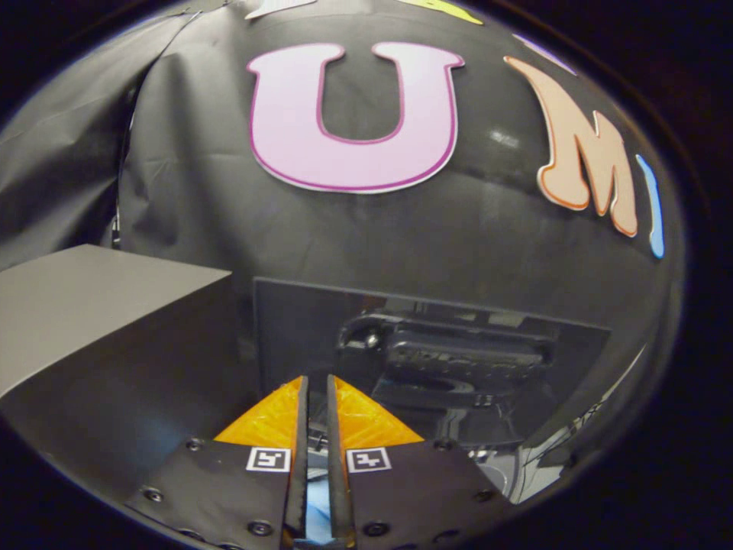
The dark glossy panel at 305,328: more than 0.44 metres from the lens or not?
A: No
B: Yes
A
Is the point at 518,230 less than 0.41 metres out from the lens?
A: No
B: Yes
B
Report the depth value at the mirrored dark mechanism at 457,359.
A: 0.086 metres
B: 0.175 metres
B
